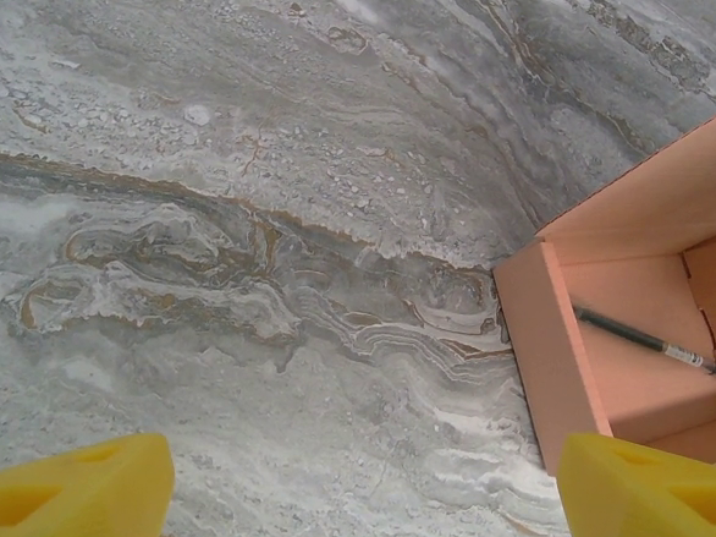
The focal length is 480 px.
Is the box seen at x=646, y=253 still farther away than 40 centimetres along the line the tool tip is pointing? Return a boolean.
false
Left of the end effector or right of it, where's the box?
right
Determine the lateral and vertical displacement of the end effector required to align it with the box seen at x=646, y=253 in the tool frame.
16.6 centimetres to the right, then 3.5 centimetres down
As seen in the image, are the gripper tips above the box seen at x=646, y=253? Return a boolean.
false
